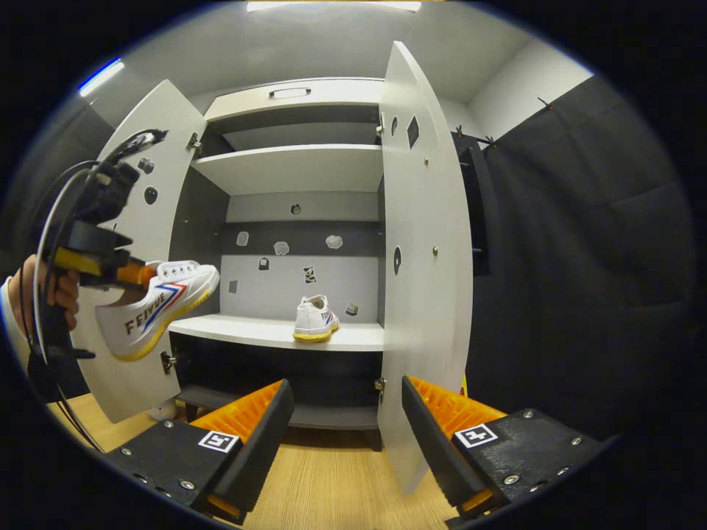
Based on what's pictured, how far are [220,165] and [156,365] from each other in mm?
553

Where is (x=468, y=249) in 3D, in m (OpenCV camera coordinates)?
(0.083, -0.013, 0.155)

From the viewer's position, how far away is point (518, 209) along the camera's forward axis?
0.786 metres

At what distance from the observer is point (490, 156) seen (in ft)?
3.079

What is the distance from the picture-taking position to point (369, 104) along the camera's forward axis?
0.448 metres

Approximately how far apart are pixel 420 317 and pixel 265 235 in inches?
24.06

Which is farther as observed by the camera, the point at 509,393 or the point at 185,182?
the point at 509,393

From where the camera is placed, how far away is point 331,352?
647 mm

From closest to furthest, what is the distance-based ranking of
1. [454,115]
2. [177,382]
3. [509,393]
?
[177,382] → [509,393] → [454,115]

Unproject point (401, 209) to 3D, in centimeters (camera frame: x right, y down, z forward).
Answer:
(6.5, -8.6, 30.9)

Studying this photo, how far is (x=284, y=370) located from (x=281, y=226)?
51.0 centimetres

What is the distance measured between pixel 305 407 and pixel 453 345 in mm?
427

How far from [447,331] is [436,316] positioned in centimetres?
2.4

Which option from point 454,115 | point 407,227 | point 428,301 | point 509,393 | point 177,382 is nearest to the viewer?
point 428,301

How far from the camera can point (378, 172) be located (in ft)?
1.885

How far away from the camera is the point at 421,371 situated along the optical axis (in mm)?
196

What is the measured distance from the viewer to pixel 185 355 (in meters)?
0.434

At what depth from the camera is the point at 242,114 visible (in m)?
0.440

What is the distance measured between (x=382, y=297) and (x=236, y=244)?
489 millimetres

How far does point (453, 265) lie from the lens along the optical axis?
0.159 m

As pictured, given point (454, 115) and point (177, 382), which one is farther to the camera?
point (454, 115)

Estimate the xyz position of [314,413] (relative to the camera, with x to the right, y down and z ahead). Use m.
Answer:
(-0.076, 0.349, 0.392)
